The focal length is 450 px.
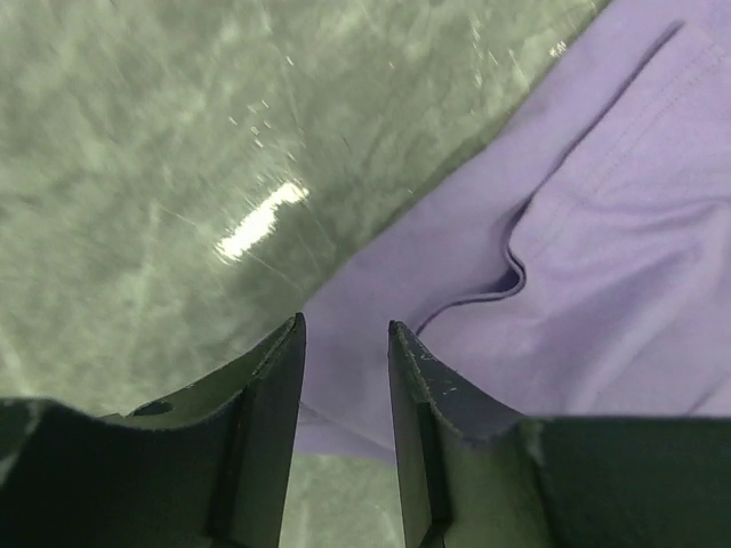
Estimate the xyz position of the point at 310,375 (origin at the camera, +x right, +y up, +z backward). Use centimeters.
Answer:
(-2.3, -4.1, -18.9)

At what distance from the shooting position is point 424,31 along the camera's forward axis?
0.17 meters

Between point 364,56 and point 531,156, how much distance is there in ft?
0.26

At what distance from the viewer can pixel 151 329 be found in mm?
192

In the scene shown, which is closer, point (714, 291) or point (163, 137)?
point (163, 137)

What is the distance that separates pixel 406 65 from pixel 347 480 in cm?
18.8

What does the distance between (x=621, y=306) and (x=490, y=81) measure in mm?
110

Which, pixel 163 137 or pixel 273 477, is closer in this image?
pixel 273 477

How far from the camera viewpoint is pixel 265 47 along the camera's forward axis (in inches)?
6.77

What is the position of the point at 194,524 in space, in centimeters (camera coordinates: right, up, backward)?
(-2.4, -3.5, -6.3)

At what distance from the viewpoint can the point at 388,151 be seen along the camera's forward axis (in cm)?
18.4

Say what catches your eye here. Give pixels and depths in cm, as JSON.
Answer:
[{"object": "shirt", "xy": [594, 228], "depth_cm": 18.6}]

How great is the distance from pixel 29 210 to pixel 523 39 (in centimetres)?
21.1

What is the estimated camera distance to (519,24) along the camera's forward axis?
17.7 centimetres

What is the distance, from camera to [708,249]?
0.620ft

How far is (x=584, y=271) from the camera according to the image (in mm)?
189

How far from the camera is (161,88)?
172 mm

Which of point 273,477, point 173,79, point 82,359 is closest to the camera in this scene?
point 273,477
